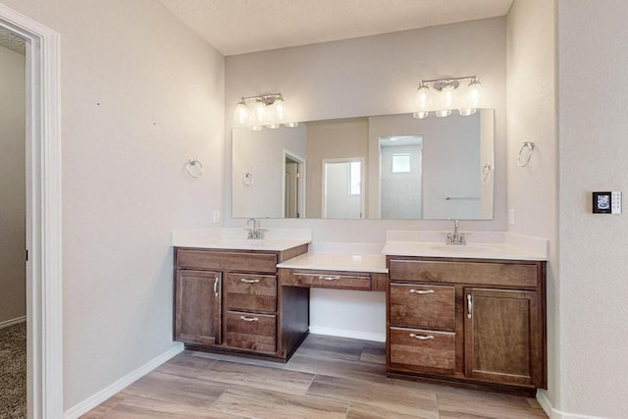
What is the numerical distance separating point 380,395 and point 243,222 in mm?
1853

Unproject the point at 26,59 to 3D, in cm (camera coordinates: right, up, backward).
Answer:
(-143, 75, -157)

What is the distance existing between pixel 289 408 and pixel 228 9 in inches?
108

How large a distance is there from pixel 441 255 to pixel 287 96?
1.94 m

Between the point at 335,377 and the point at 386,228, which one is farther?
the point at 386,228

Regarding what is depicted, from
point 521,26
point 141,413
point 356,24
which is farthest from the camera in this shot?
point 356,24

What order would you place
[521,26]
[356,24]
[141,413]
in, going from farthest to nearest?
[356,24], [521,26], [141,413]

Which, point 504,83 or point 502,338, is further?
point 504,83

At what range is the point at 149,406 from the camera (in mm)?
1812

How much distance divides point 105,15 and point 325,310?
2648 mm

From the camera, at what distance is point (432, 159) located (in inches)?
101

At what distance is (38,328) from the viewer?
1550 mm

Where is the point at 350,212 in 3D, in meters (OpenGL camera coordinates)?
(0.32, -0.03, -2.74)

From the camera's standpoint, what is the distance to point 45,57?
1561mm

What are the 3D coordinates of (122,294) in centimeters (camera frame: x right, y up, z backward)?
(-123, -55, -202)

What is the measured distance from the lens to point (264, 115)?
2947mm

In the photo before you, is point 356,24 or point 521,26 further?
point 356,24

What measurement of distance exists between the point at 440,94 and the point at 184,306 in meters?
2.61

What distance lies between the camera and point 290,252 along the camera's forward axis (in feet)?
8.02

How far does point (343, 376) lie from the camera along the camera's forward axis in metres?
2.14

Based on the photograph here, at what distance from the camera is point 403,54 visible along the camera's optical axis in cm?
262

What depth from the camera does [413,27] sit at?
2.58 metres

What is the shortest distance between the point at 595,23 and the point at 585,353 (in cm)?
169
